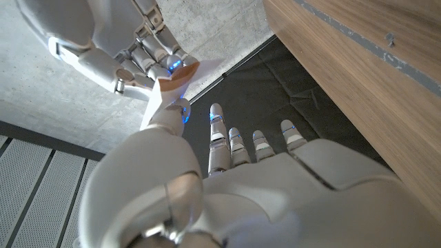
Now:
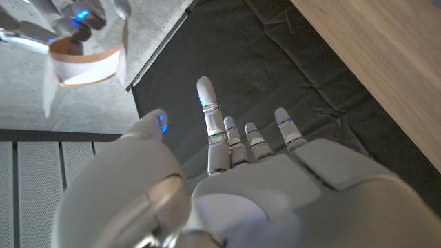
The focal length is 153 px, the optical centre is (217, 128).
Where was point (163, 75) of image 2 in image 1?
[191, 121]
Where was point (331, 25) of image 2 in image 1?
[357, 110]
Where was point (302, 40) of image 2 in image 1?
[327, 117]
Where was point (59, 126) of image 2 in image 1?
[92, 145]
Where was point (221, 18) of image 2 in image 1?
[251, 85]
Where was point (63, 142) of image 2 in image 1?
[89, 160]
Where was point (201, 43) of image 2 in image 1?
[230, 101]
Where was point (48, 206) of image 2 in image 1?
[50, 220]
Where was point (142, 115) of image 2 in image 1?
hidden
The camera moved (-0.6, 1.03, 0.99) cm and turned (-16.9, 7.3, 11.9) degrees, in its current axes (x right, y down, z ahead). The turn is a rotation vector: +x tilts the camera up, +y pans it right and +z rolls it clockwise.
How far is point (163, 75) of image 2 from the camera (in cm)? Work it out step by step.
In image 1: (191, 121)
Lens distortion: small, but non-square pixels can throw off triangulation
Estimated depth ≈ 83.0 cm
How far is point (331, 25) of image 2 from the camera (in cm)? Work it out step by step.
In image 1: (357, 110)
Lens distortion: small, but non-square pixels can throw off triangulation
Estimated depth ≈ 38.7 cm
